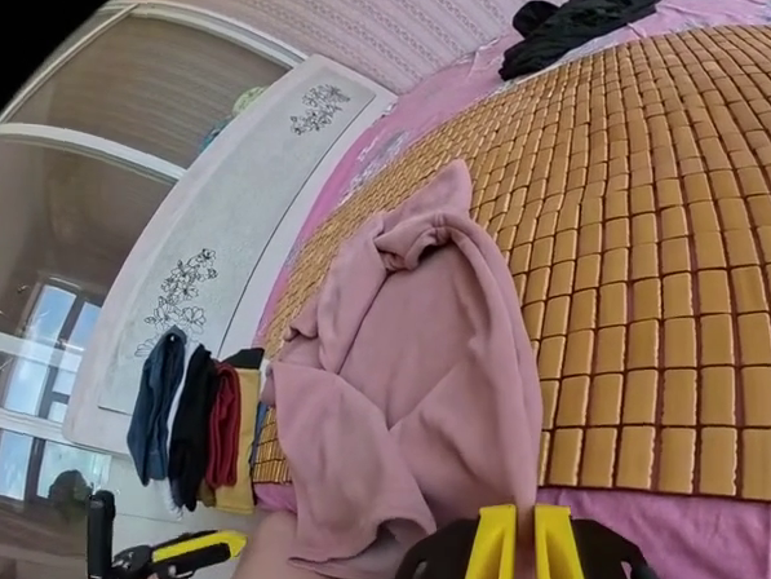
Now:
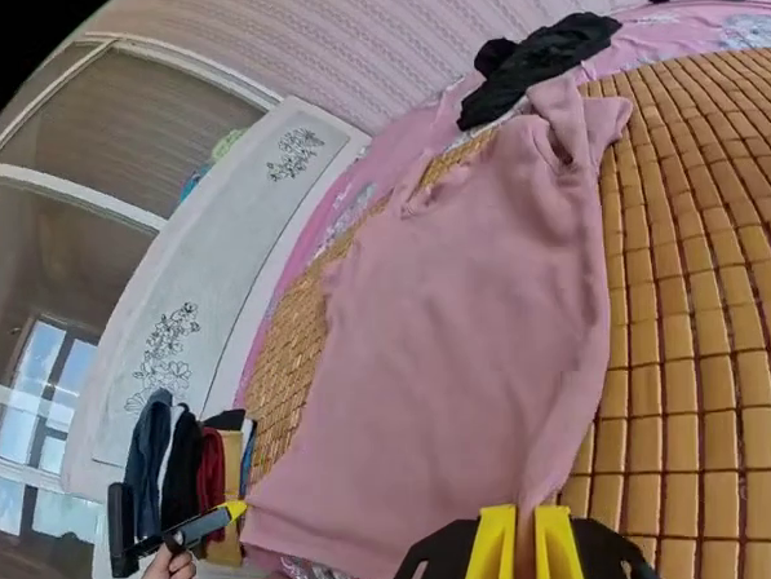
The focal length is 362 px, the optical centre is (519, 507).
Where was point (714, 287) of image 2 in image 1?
out of view
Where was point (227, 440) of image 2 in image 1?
[245, 378]
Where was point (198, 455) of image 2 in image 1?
[212, 394]
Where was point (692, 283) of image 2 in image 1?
out of view
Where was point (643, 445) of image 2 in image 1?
[748, 337]
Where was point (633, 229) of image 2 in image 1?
[709, 155]
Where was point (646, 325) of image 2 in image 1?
[736, 232]
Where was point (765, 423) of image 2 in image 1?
out of view
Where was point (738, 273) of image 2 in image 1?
out of view
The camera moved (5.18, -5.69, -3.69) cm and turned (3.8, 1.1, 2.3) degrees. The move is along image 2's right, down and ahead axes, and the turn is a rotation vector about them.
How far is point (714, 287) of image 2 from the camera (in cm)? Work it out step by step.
Match in image 1: out of view, so can't triangulate
Depth ≈ 21.8 cm
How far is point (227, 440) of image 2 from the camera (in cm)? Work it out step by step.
Match in image 1: (245, 378)
Lens distortion: too large to triangulate
Depth ≈ 64.2 cm
